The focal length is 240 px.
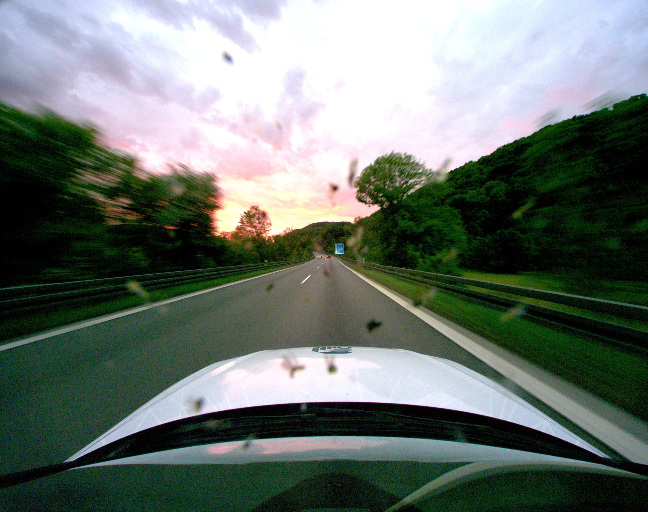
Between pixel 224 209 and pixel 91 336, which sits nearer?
pixel 91 336

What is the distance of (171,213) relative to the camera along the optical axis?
15409mm

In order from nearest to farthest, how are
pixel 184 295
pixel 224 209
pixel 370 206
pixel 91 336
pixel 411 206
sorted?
pixel 91 336 → pixel 184 295 → pixel 224 209 → pixel 411 206 → pixel 370 206

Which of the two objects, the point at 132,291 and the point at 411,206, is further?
the point at 411,206

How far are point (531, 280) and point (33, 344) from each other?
17.9 metres

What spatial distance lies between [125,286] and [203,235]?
1047 cm

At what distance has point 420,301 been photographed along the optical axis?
7.80 metres

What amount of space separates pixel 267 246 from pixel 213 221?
27078 millimetres

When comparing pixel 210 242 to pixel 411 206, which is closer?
pixel 210 242

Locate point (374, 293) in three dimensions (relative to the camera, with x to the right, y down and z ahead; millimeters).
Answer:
(1861, 1535, 9767)

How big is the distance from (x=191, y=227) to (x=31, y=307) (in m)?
15.0

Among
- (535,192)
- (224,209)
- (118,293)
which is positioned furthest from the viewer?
(224,209)

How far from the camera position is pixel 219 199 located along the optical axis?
18.8 meters

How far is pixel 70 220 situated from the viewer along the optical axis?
10.3 meters

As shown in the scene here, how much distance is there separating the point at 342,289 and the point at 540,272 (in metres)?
10.0

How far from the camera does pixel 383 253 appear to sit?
3681 centimetres

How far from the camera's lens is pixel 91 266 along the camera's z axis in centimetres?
976

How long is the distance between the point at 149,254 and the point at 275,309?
11940 mm

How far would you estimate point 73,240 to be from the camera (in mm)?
9787

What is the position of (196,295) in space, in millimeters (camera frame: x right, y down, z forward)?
(-5259, 1604, 9635)

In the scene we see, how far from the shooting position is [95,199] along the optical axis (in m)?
13.8

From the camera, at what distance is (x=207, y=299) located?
29.3 feet

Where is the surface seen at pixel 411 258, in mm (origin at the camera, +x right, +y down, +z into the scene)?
(8740, 438, 25626)
